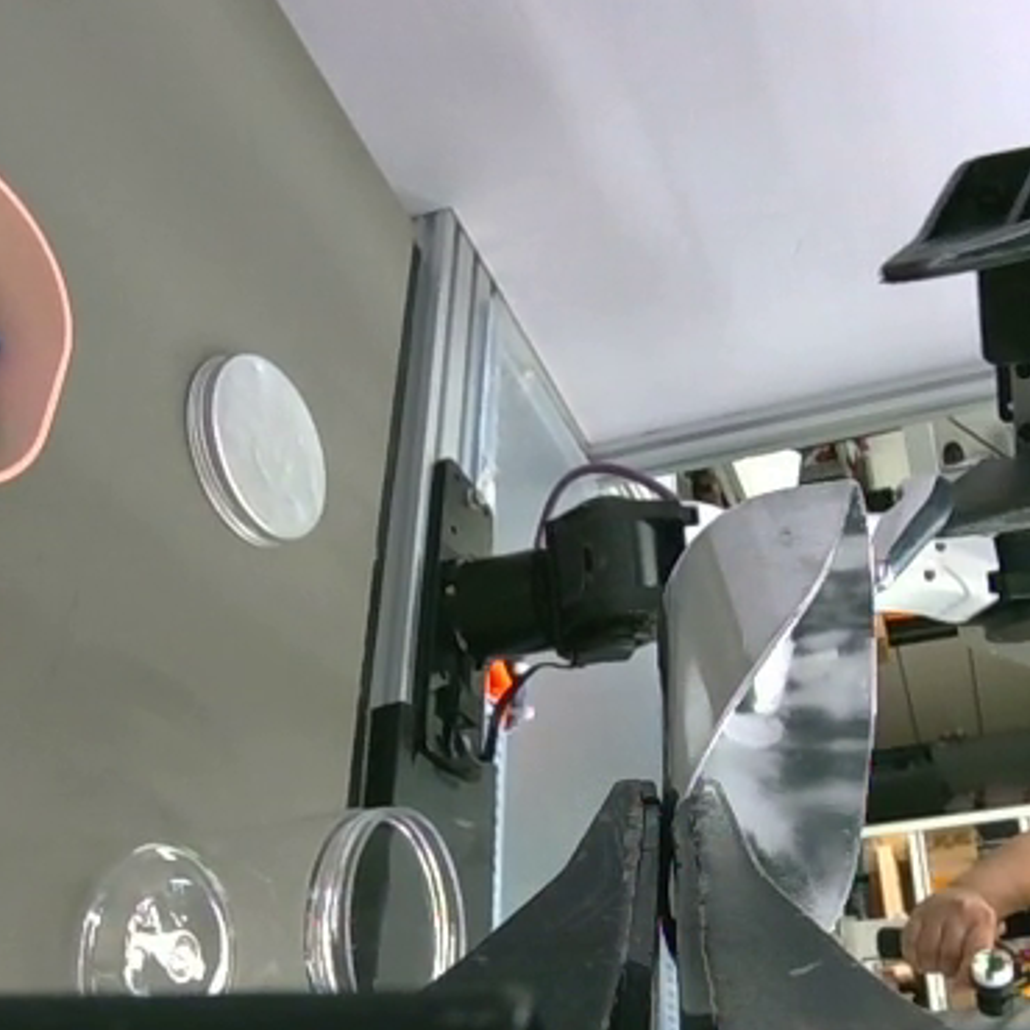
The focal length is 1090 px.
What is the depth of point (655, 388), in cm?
94.6
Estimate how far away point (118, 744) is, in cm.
38.4
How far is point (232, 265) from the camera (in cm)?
50.3
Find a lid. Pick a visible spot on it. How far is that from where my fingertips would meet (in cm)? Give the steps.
Where the fingertips would meet: pixel (666, 802), depth ≈ 14.9 cm
Lid: pixel (251, 435), depth ≈ 48.4 cm
Ahead = object depth - fingertip depth = 48.4 - 14.9 = 33.5 cm
Right of the fingertips ≈ -18.3 cm
Down from the fingertips ≈ -12.0 cm
Distance = √(ahead² + right² + down²) = √(33.5² + (-18.3)² + (-12.0)²) = 40.0 cm
